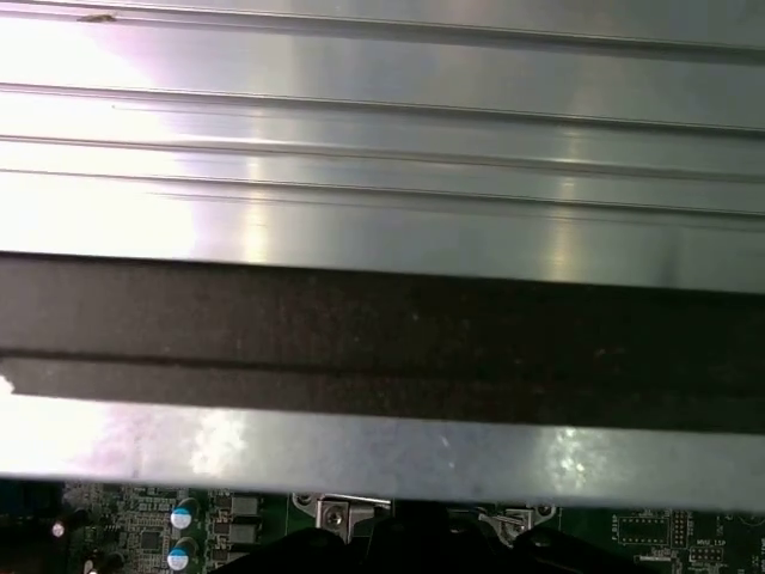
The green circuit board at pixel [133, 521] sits 18 centimeters from the camera.
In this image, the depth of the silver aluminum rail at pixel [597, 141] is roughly 22 centimeters.
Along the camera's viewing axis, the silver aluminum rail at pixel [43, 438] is 4 centimeters out.
